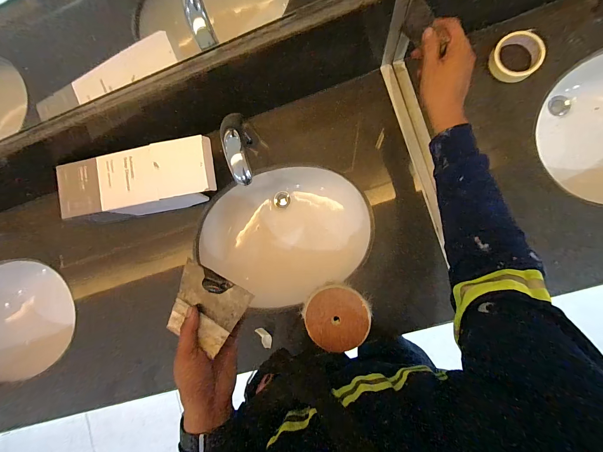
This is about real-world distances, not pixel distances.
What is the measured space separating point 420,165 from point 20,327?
134.6 cm

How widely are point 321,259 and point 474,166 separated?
1.645 feet

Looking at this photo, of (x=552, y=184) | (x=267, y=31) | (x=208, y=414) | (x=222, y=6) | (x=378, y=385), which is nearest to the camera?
(x=208, y=414)

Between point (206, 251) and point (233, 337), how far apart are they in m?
0.42

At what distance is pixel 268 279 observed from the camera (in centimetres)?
84.2

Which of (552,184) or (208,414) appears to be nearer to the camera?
(208,414)

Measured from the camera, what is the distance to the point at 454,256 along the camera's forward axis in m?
0.41

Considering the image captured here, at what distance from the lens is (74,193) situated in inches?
23.84

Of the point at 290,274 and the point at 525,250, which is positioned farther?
the point at 290,274

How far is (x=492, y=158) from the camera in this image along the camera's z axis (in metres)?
0.63

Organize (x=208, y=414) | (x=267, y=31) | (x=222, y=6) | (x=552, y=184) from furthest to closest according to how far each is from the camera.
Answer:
1. (x=222, y=6)
2. (x=552, y=184)
3. (x=267, y=31)
4. (x=208, y=414)

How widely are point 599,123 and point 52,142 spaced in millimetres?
1369

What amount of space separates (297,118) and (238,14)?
0.42 metres

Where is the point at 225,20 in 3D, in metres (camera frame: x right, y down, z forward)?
(-0.222, -0.605, 0.800)

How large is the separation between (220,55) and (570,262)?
791mm

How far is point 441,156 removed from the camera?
0.42 metres

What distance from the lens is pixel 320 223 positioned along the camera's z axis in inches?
32.04

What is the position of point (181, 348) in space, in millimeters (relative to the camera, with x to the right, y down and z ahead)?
(-149, 153, 339)

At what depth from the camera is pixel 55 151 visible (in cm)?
65.4

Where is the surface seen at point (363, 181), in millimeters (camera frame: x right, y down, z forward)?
(143, -104, 631)

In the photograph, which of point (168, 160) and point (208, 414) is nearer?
point (208, 414)

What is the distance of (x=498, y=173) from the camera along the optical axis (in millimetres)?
619

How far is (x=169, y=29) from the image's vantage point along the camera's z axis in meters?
0.81
